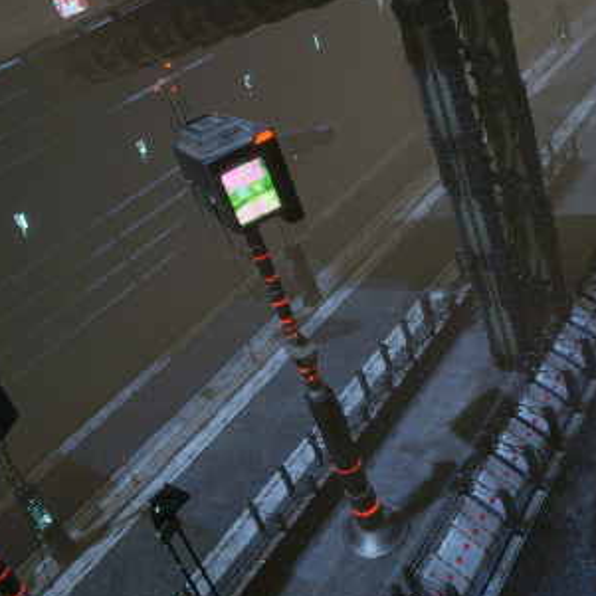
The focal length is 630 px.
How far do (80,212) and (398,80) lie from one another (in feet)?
70.7

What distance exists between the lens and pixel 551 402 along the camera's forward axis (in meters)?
15.6

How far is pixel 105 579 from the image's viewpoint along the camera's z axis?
15636 millimetres

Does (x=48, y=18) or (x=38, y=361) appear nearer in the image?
(x=38, y=361)

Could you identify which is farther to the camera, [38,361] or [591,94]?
[591,94]

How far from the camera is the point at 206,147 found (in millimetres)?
9493

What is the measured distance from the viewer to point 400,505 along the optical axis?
1497cm

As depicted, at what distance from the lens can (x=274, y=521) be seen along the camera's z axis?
46.9 ft

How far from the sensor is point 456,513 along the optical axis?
44.1ft

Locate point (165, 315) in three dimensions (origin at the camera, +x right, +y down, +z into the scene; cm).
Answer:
(-536, 67, 2465)

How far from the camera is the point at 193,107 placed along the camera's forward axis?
25108 mm

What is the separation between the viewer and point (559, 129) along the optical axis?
30.1 metres

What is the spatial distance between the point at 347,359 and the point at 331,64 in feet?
57.1

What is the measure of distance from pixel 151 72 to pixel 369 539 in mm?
17771

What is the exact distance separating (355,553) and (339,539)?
0.57 metres

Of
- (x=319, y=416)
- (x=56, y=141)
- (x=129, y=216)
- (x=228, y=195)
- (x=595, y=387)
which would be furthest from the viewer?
(x=129, y=216)

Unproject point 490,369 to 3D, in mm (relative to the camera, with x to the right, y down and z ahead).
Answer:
(4911, 1817, 17931)

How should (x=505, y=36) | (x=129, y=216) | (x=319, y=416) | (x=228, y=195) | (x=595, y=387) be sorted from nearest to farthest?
(x=228, y=195), (x=319, y=416), (x=505, y=36), (x=595, y=387), (x=129, y=216)

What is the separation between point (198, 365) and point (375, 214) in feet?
36.5

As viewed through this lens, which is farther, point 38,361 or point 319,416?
point 38,361

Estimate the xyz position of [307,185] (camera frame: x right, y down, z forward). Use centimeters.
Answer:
(30, -552, 3075)

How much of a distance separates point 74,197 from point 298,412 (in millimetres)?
10633

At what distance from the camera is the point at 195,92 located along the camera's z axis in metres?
25.0
